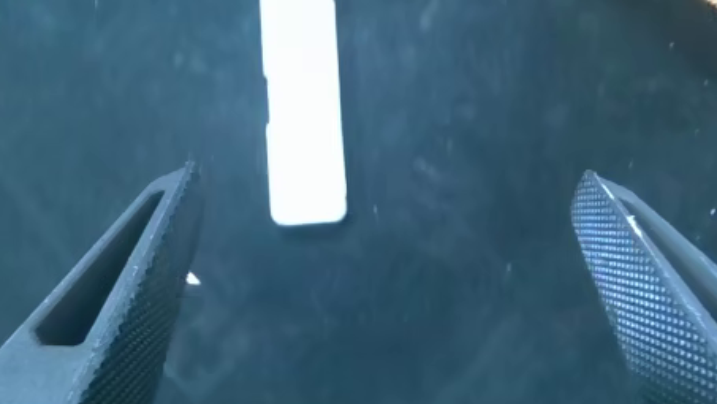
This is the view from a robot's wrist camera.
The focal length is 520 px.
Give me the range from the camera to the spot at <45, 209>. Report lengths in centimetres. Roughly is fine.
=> The depth is 29 centimetres.
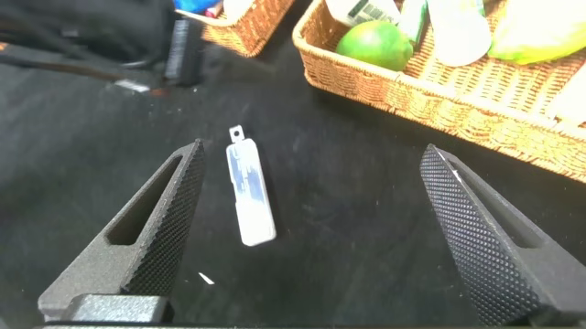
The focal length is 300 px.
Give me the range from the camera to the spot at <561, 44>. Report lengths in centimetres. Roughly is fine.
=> The depth is 26 centimetres.
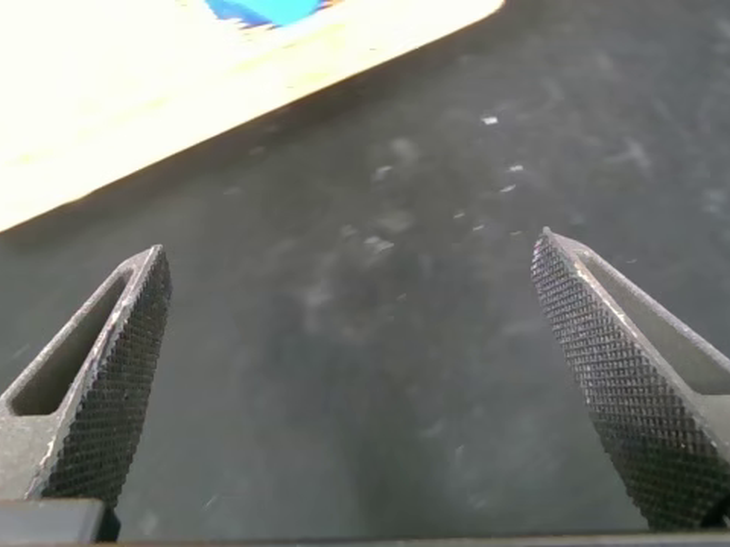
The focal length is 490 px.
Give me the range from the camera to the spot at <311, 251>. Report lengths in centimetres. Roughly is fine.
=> The depth is 31 centimetres.
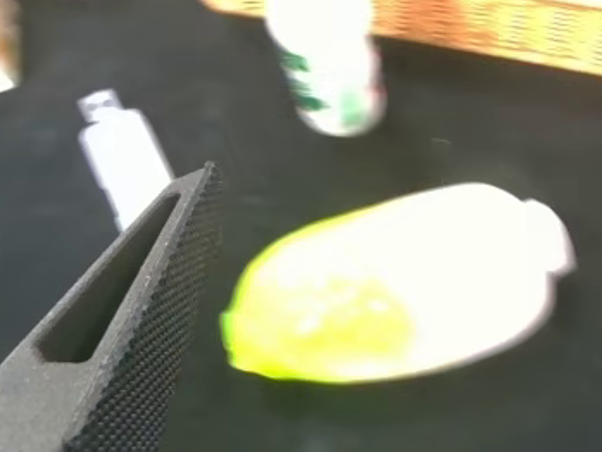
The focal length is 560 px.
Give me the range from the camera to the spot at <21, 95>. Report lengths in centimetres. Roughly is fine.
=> The depth is 45 centimetres.
